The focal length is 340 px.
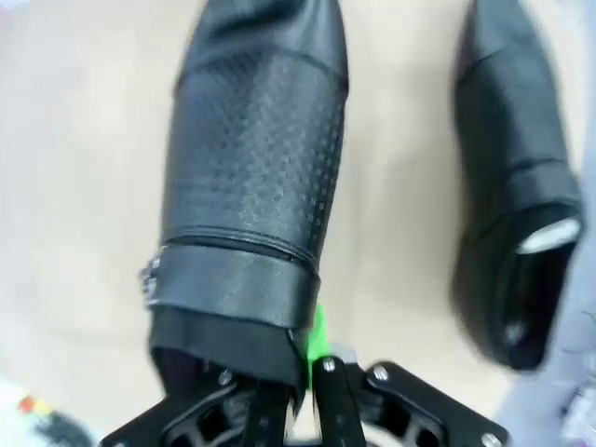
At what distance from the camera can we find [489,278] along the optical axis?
0.562 feet

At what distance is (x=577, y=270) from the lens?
1098 mm

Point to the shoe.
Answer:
(251, 185)

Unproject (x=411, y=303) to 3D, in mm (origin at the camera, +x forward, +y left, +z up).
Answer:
(267, -94, -61)

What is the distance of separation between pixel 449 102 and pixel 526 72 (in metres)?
0.064

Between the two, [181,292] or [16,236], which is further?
[16,236]

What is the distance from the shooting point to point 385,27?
0.202 meters

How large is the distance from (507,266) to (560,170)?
6.1 centimetres

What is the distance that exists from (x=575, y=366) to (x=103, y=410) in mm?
1969

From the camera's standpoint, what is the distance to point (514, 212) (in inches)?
6.00

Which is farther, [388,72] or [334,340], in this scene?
[334,340]

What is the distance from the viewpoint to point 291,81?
12.5cm

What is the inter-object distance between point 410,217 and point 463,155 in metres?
0.062

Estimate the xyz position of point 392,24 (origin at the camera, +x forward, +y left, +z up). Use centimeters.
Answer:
(20.1, -6.6, 14.4)

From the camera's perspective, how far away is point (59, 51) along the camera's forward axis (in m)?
0.226

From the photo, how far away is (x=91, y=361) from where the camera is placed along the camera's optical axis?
34.1 centimetres

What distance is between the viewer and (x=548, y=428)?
4.431ft

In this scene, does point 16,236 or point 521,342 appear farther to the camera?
point 16,236
